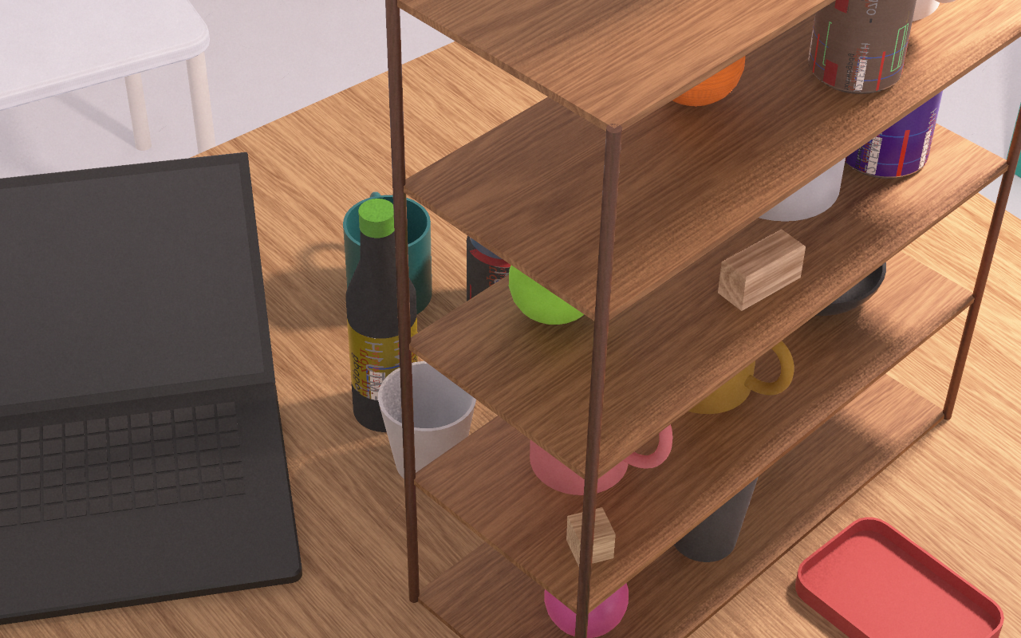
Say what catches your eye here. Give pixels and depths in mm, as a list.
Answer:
- bottle (375, 313): 1499 mm
- block (600, 538): 1282 mm

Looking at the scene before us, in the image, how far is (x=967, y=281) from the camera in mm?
1755

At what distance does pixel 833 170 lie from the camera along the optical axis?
1.349m

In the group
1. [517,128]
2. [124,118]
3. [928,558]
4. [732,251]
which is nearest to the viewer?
[517,128]

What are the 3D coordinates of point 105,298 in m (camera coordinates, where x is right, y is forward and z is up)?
(-0.359, 1.586, 0.018)

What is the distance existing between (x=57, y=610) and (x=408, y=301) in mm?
431

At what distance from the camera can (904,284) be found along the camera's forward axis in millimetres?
1528

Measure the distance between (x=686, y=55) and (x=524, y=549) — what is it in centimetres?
43.5

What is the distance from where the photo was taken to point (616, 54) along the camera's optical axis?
1027 mm

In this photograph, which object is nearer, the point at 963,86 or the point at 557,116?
the point at 557,116

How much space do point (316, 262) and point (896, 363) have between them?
596 millimetres

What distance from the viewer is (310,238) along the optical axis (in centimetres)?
178.9

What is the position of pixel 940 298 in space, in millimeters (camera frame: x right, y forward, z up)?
(364, 1515, 17)

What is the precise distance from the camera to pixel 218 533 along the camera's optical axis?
1.490m

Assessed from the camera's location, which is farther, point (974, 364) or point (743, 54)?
point (974, 364)

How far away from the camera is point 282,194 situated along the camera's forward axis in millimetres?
1839

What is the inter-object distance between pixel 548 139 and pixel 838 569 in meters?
0.498

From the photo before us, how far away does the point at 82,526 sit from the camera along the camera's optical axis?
4.901 feet
